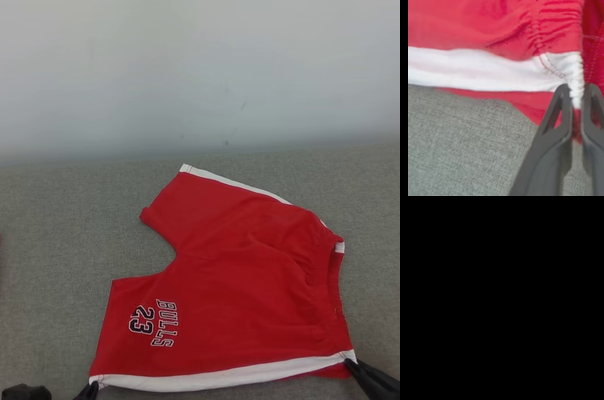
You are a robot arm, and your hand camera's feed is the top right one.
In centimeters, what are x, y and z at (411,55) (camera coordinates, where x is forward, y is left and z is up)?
(17.7, 5.2, 2.5)

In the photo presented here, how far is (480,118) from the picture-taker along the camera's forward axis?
154 mm

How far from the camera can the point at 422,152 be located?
16.8cm

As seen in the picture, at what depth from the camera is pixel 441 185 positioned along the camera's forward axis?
0.156 m

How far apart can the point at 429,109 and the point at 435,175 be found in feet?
0.118

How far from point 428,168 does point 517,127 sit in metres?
0.052

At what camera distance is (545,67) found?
0.114 meters

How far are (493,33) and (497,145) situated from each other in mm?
54

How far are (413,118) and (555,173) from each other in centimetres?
12.4

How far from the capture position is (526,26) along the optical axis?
0.382 feet

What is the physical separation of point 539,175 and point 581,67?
4.6 centimetres

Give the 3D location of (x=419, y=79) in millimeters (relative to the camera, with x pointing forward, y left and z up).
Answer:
(175, 47, 11)

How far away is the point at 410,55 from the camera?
17.8cm

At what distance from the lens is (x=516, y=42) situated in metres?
0.122

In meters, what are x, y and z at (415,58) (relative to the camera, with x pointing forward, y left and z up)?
(0.175, 0.049, 0.023)

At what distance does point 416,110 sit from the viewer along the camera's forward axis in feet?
0.582

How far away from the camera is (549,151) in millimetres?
73
